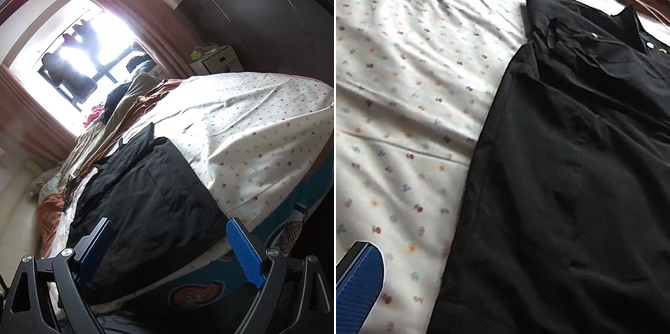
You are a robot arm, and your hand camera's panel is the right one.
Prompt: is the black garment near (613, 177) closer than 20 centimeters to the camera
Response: no

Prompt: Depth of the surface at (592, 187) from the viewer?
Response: around 37 centimeters

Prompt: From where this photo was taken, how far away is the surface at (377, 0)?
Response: around 43 centimeters

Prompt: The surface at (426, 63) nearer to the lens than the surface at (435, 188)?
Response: no

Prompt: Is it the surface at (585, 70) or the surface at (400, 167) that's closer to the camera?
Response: the surface at (400, 167)

